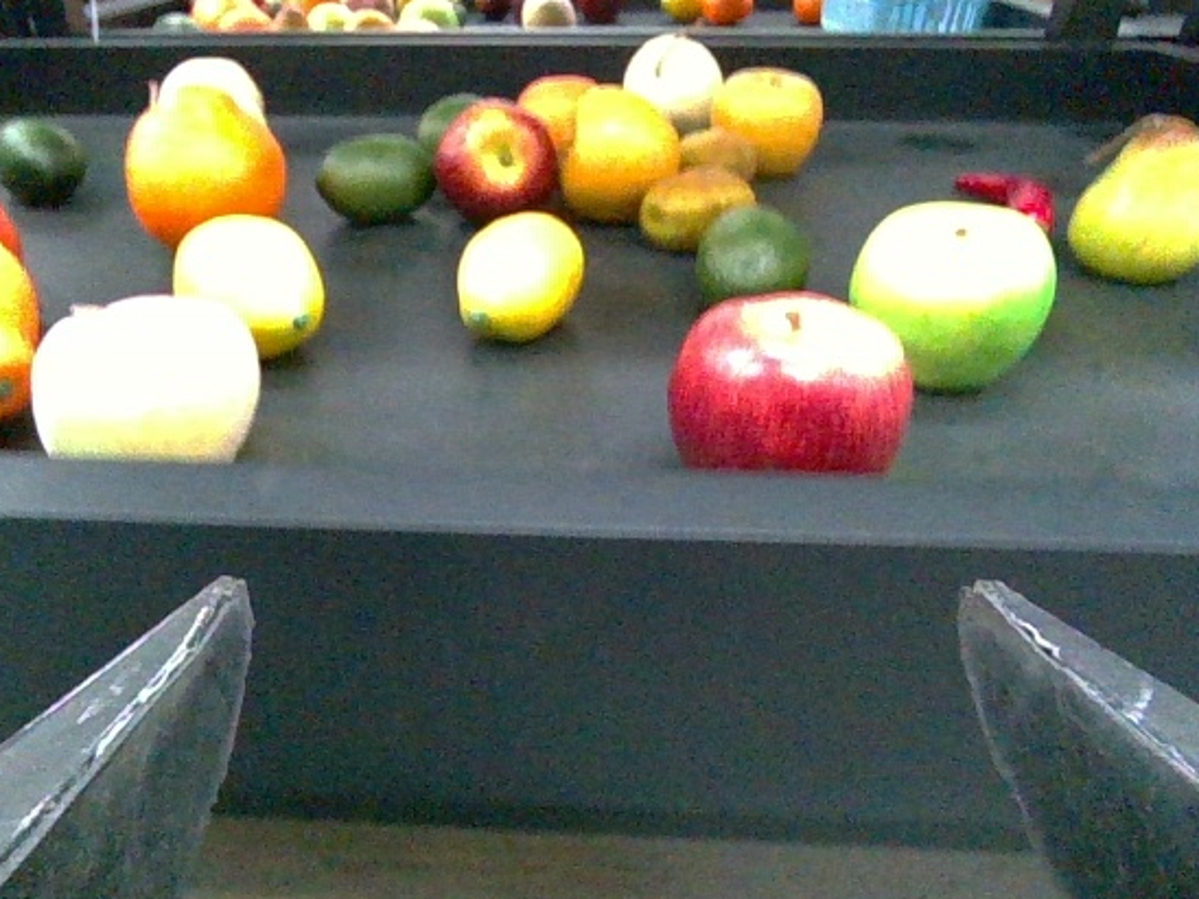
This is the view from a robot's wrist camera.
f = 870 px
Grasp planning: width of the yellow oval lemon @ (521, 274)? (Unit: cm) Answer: 6.5 centimeters
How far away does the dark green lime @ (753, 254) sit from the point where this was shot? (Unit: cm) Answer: 45.3 centimeters
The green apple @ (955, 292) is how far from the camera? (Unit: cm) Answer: 35.9 centimeters
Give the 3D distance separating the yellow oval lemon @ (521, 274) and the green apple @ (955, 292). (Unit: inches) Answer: 7.6 inches
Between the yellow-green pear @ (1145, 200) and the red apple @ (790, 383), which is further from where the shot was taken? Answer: the yellow-green pear
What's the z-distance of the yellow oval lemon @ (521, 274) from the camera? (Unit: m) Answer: 0.427 meters
